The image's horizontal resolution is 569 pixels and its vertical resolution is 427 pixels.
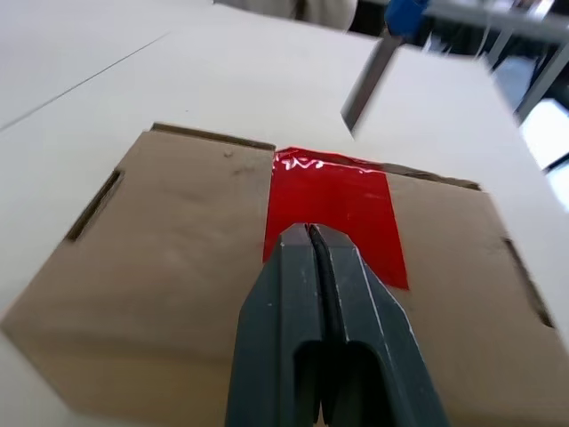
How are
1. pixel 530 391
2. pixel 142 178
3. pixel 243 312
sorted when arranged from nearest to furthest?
pixel 243 312, pixel 530 391, pixel 142 178

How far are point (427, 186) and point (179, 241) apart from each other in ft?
0.346

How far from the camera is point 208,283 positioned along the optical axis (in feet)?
0.321

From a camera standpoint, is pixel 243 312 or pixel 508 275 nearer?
pixel 243 312

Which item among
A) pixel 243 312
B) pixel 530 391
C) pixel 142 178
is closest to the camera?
pixel 243 312

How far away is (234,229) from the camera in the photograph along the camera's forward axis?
0.113 m

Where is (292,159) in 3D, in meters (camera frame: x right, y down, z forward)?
(0.004, -0.023, 0.145)

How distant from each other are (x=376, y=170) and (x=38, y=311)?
0.129 m

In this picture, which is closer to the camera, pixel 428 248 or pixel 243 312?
pixel 243 312

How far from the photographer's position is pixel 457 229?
13.5cm

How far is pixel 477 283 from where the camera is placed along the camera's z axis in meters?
0.118

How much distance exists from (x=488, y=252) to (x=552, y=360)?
41 millimetres

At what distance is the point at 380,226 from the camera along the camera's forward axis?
12.3 centimetres

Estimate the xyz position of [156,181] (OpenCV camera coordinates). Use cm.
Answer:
(-4.6, -1.2, 12.7)

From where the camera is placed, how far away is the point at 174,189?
124mm

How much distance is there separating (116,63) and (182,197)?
337mm

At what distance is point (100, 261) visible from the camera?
0.324 ft

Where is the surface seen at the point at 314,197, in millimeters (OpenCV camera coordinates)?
(11, -7, 129)

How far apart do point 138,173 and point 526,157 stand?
0.377 m

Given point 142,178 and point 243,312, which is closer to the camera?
point 243,312

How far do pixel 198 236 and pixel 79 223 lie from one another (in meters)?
0.038

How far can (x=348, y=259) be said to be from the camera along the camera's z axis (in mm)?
71

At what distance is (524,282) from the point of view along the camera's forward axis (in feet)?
0.403
